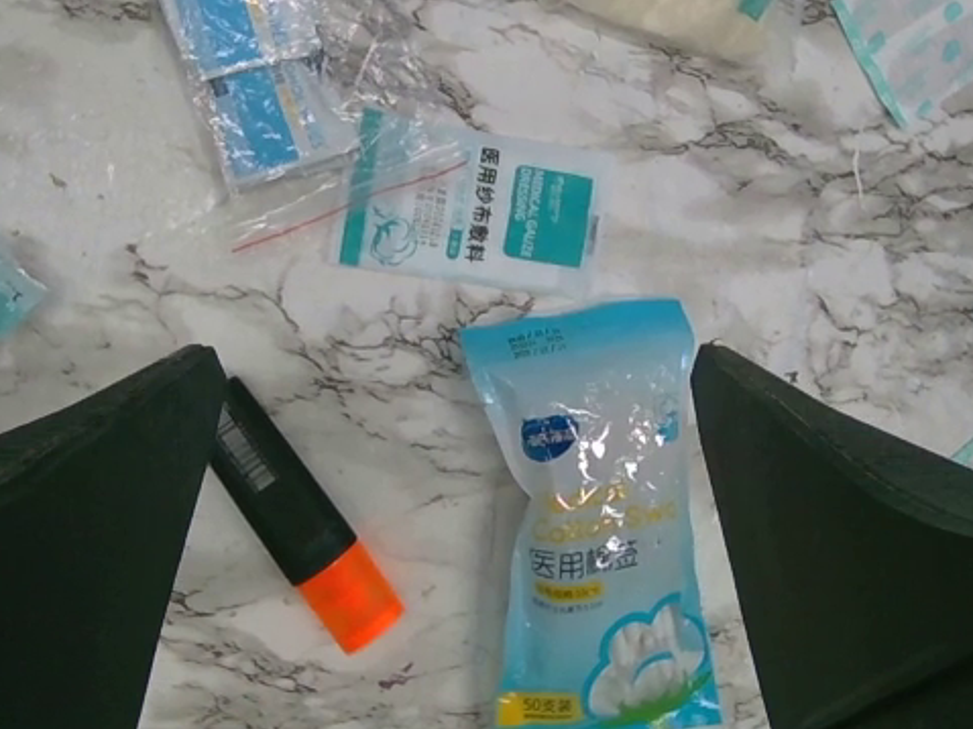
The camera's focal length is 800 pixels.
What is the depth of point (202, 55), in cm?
27.4
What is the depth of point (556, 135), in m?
0.318
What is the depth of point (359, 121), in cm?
29.4
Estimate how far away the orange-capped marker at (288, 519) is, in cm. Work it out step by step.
True span ~ 2.5 cm
Opposite edges: (263, 538), (324, 494)
Span in the image = sqrt((324 - 263)**2 + (538 - 494)**2) = 75 px
Depth = focal length * true span / span in the image = 800 * 2.5 / 75 = 26.7 cm
